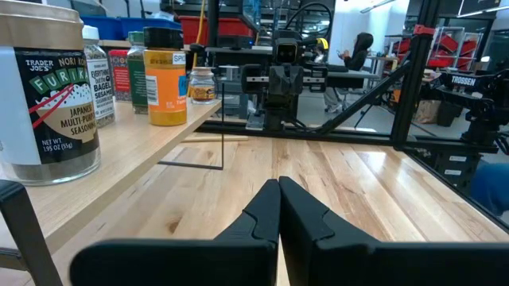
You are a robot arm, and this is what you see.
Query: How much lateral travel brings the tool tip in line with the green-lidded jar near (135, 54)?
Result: Looks like 17.0 centimetres left.
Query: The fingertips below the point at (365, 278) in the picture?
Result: No.
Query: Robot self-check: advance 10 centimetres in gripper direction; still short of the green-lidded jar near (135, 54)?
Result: yes
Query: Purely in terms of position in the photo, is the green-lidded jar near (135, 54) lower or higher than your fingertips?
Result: In the photo, the green-lidded jar near (135, 54) appears higher than the fingertips.
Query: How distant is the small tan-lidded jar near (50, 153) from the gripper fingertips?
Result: Roughly 16.3 centimetres.
